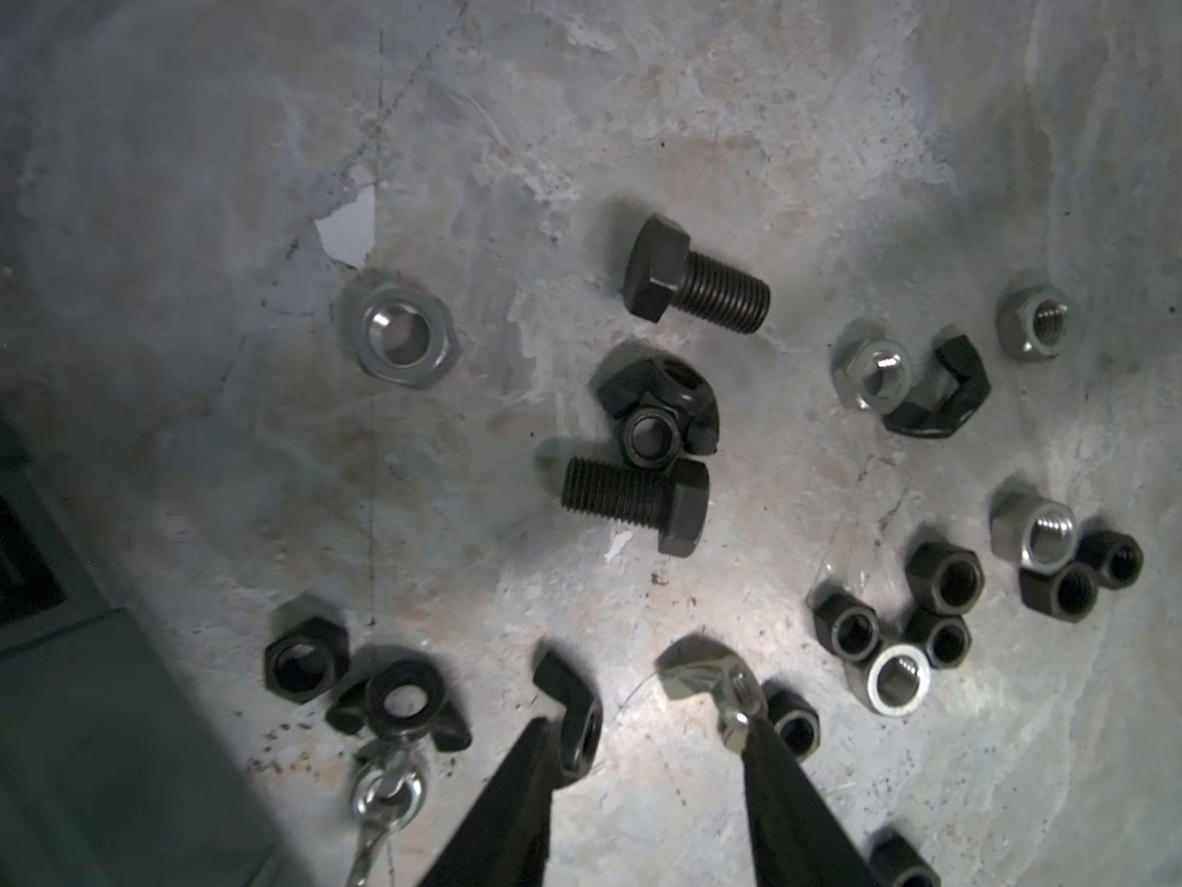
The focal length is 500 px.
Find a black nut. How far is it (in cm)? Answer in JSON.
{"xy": [306, 660], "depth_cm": 14.0}
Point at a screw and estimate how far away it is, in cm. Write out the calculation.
Location: (670, 275)
Endpoints: (630, 257), (765, 315)
Apparent size = √((765 − 630)² + (315 − 257)²) = 147 px
Physical size ≈ 4.2 cm
Depth = focal length × physical size / apparent size = 500 × 4.2 / 147 = 14.3 cm
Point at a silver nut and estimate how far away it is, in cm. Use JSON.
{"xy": [1035, 312], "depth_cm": 17.0}
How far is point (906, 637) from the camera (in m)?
0.175
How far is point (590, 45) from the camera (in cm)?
14.4
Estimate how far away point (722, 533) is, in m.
0.162
